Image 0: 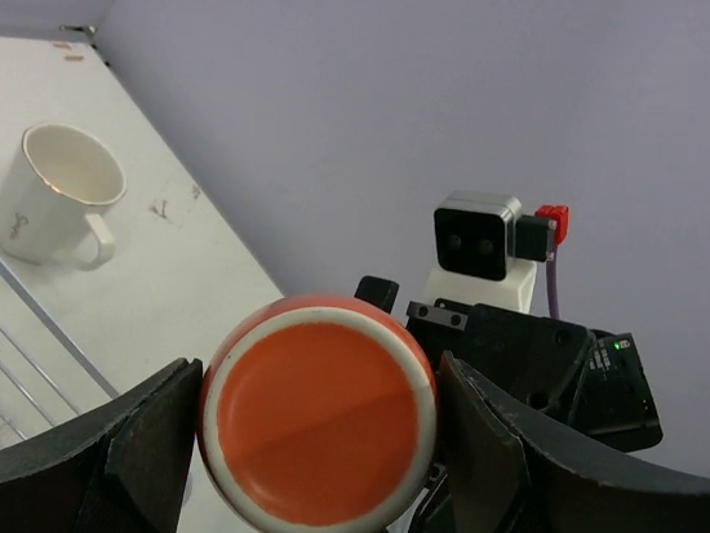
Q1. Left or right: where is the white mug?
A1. left

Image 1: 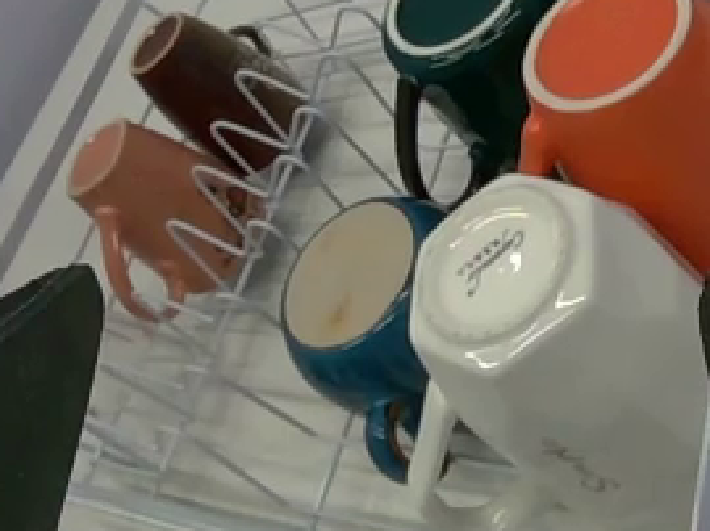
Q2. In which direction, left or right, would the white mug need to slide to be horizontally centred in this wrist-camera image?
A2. left

